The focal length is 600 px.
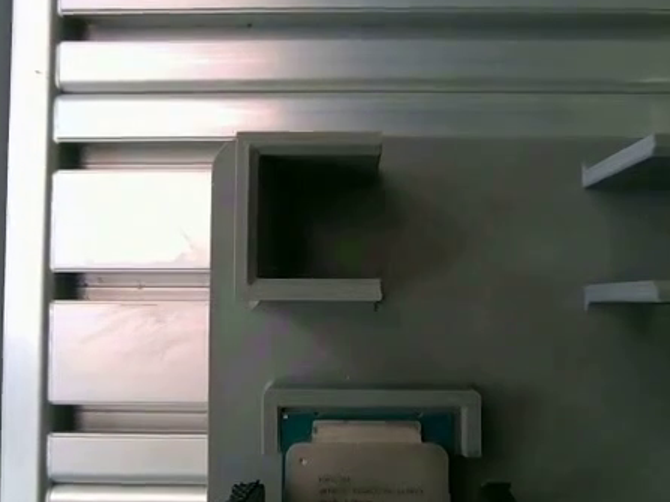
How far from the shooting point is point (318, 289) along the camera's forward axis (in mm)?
133

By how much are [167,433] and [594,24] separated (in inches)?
7.07

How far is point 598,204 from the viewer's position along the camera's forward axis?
172 mm

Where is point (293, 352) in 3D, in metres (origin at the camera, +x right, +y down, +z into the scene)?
(-0.012, 0.029, 0.170)

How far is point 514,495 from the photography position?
0.544 feet

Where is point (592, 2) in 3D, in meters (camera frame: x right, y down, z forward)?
(0.078, -0.076, 0.182)

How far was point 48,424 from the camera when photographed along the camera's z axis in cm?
17.8

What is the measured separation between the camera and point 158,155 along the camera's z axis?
0.603 ft

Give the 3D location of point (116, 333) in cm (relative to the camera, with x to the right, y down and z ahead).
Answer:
(-6.6, 2.5, 17.8)

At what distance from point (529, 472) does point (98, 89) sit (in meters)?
0.17

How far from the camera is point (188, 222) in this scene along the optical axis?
179 mm

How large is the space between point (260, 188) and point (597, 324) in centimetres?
10.4

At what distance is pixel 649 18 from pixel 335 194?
111mm

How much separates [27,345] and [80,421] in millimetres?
28

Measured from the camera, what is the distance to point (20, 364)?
7.01 inches

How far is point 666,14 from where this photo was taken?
18.1cm

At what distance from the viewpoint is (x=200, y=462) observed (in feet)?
0.57

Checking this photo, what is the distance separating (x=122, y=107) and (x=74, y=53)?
2.3 centimetres
